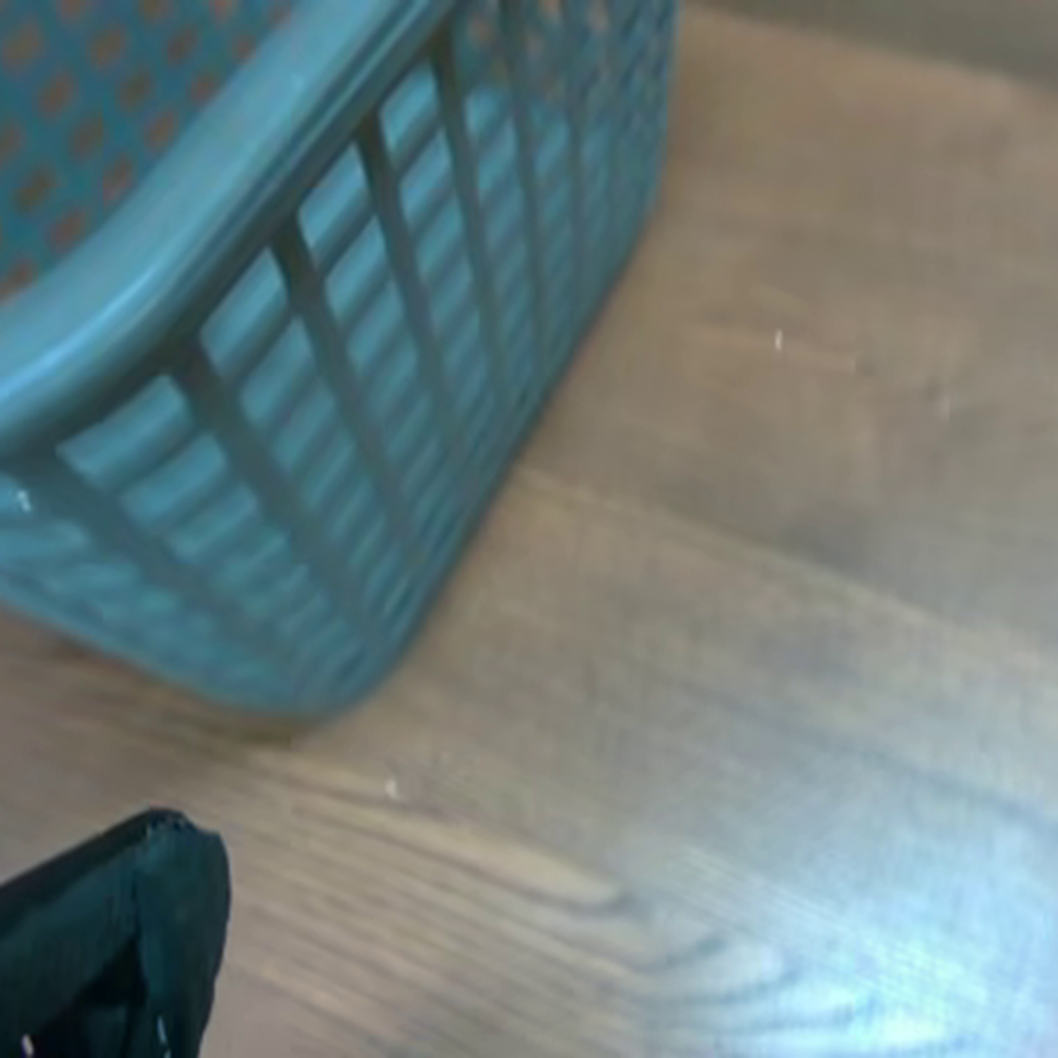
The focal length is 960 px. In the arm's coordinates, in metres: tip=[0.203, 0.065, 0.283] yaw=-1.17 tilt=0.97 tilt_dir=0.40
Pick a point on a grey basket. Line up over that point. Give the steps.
Grey basket: at (174, 439)
Going straight down, the gripper lands at: (655, 1016)
Offset right in the picture ≈ -0.112 m
Offset up in the picture ≈ 0.106 m
Picture right, in the arm's axes = (cos(yaw), sin(yaw)) = (cos(-1.17), sin(-1.17)) = (0.390, -0.921)
Picture up, in the arm's axes = (-sin(yaw), cos(yaw)) = (0.921, 0.390)
Move = offset right × picture right + offset up × picture up = -0.112 × (0.390, -0.921) + 0.106 × (0.921, 0.390) = (0.054, 0.144) m
New position = tip + move = (0.203, 0.065) + (0.054, 0.144) = (0.257, 0.209) m
Length of the move = √(0.054² + 0.144²) = 0.154 m
Lined up before the move (within 0.02 m)? 0.154 ≥ 0.02, so no
